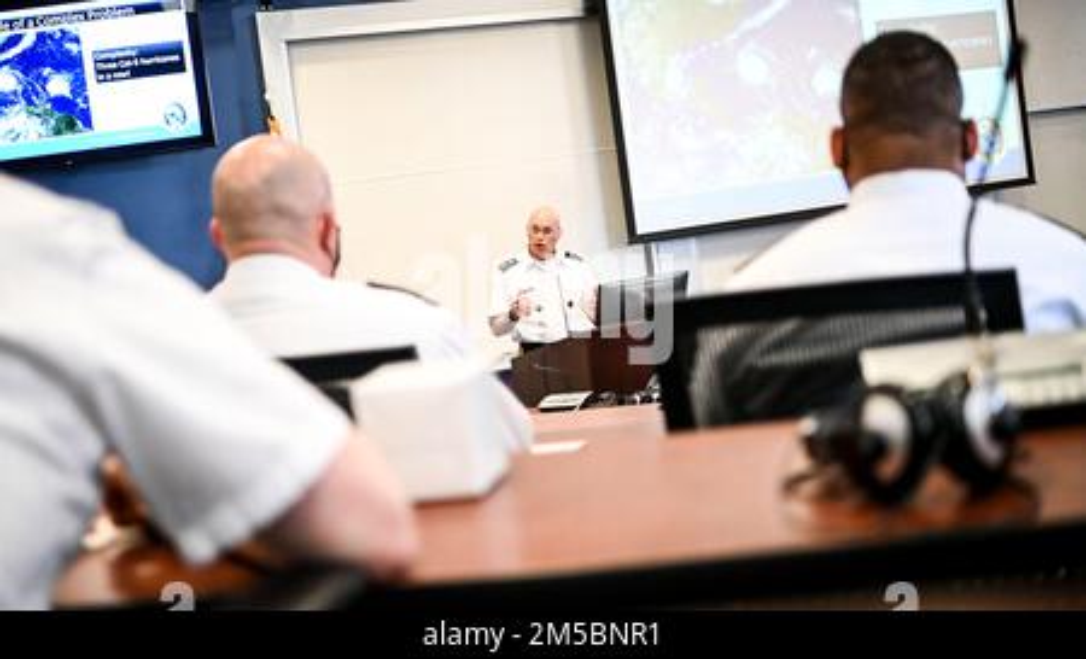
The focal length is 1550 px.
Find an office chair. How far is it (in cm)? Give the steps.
Position in the image: (809, 343)
Endpoints: (664, 382), (1017, 286)
Apparent size = √((1017 − 664)² + (382 − 286)²) = 366 px
Real size ≈ 40.5 cm
Depth = focal length × real size ÷ apparent size = 1550 × 40.5 ÷ 366 = 171.5 cm
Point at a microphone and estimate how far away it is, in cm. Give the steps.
Position in the image: (985, 165)
Endpoints: (966, 329), (1012, 42)
Apparent size = √((1012 − 966)² + (329 − 42)²) = 291 px
Real size ≈ 31.7 cm
Depth = focal length × real size ÷ apparent size = 1550 × 31.7 ÷ 291 = 168.8 cm
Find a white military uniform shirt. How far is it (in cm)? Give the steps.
Position in the image: (329, 312)
Endpoints: (213, 290), (466, 339)
Apparent size = √((466 − 213)² + (339 − 290)²) = 258 px
Real size ≈ 38.2 cm
Depth = focal length × real size ÷ apparent size = 1550 × 38.2 ÷ 258 = 229.5 cm
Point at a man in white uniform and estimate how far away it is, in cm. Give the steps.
Position in the image: (305, 264)
Endpoints: (215, 170), (423, 358)
Apparent size = √((423 − 215)² + (358 − 170)²) = 280 px
Real size ≈ 42.6 cm
Depth = focal length × real size ÷ apparent size = 1550 × 42.6 ÷ 280 = 235.8 cm
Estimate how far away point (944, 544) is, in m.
1.282
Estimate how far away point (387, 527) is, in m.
1.371
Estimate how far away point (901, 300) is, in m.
1.693
